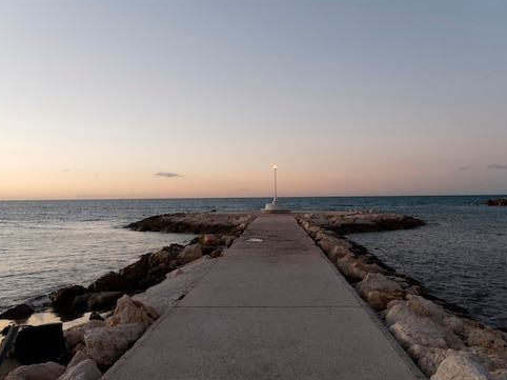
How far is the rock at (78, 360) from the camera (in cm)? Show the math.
Endpoints: (66, 367), (89, 356)
Actual size ≈ 26.4 cm
Size in the image = √((89 - 66)² + (367 - 356)²) = 25 px
Focal length ≈ 420 px
Distance from the camera = focal length × actual size / size in the image = 420 × 26.4 / 25 = 443.5 cm
